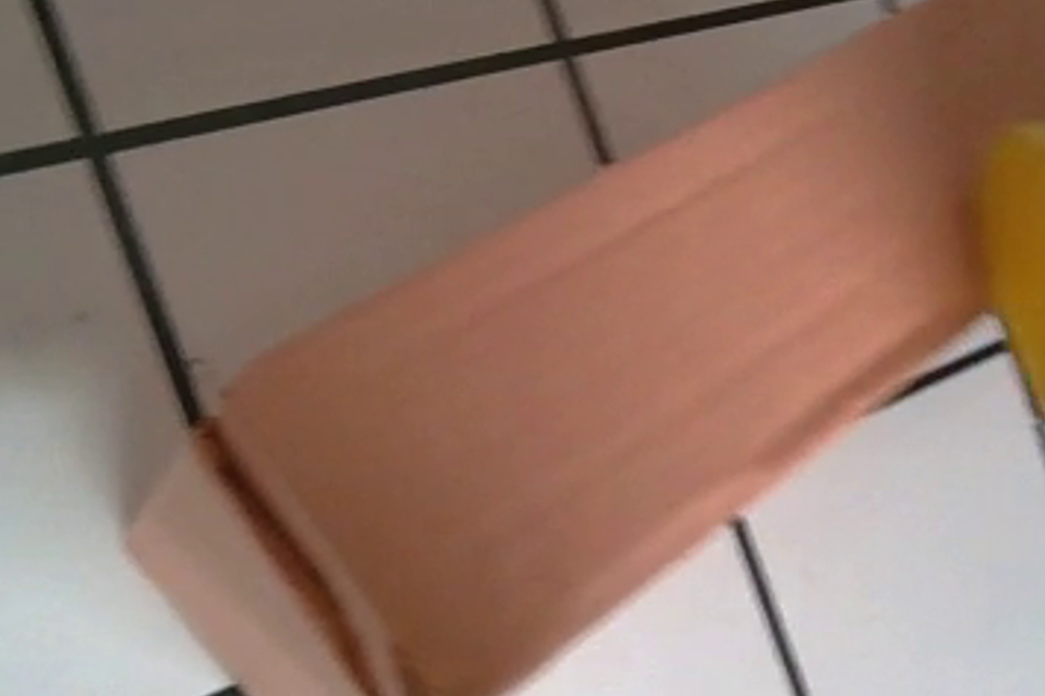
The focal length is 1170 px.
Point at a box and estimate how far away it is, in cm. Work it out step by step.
Location: (632, 377)
Endpoints: (558, 199), (776, 483)
Size in the image = √((776 − 558)² + (483 − 199)²) = 358 px
Actual size ≈ 4.2 cm
Distance from the camera = focal length × actual size ÷ size in the image = 1170 × 4.2 ÷ 358 = 13.7 cm
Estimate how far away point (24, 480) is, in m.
0.193
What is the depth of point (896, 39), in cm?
15.8
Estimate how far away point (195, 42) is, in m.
0.217
